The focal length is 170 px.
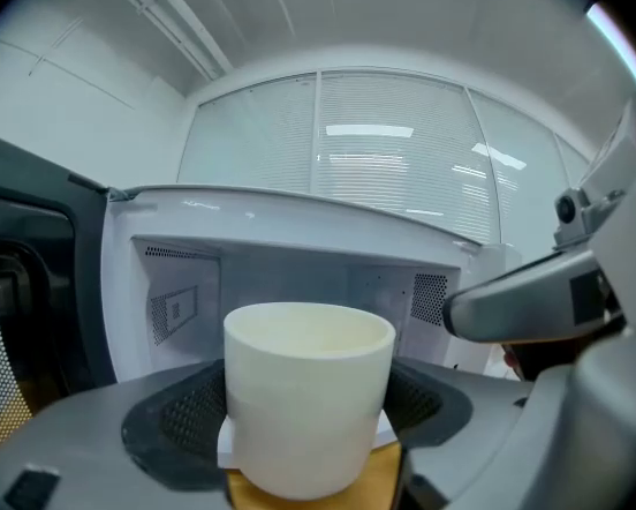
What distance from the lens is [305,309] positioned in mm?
96

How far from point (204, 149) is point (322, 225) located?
1.611 metres

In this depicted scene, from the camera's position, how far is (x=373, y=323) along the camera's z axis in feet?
0.276

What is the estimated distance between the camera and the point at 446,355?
157mm

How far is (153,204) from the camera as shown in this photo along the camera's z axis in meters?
0.083

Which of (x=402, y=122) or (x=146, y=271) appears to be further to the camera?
(x=402, y=122)

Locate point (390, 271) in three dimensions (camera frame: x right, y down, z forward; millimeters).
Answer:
(115, 25, 267)

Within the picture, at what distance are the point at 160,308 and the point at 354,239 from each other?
0.221 metres

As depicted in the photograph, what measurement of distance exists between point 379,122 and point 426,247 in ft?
3.860

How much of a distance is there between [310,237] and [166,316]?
207 millimetres

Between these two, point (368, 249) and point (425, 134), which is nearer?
point (368, 249)

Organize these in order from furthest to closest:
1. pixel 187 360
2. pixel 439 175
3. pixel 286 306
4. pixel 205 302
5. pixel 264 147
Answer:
1. pixel 264 147
2. pixel 439 175
3. pixel 205 302
4. pixel 187 360
5. pixel 286 306

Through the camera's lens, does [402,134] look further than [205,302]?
Yes

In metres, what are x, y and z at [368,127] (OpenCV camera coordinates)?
(0.313, -0.785, 0.945)

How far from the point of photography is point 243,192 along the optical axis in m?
0.099

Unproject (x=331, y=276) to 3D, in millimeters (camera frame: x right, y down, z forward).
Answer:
(30, 48, 393)

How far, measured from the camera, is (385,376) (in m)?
0.057

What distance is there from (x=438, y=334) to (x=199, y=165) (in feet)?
5.407

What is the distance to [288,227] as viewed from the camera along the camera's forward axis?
10.7 centimetres

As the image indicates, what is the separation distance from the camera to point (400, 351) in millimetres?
218

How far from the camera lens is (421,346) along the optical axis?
18.8cm

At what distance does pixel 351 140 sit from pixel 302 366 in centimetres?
118.0

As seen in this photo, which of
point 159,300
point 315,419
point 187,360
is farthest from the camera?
point 187,360
